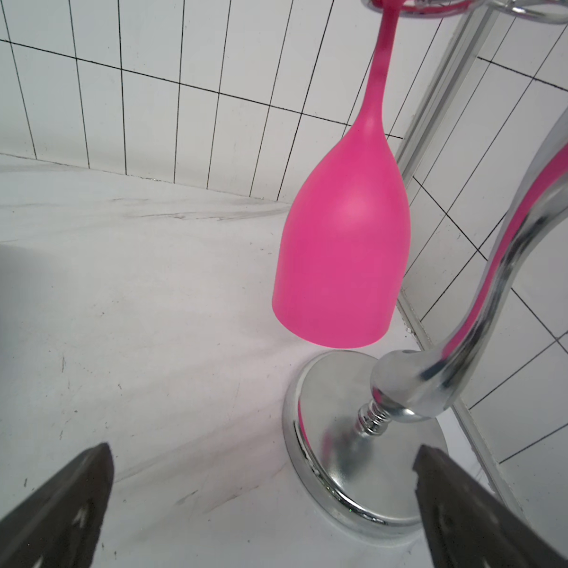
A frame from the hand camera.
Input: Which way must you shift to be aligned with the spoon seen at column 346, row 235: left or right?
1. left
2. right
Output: 2
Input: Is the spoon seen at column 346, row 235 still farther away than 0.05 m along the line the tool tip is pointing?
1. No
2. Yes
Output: 2
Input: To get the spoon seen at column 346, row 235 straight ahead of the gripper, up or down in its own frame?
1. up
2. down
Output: 1
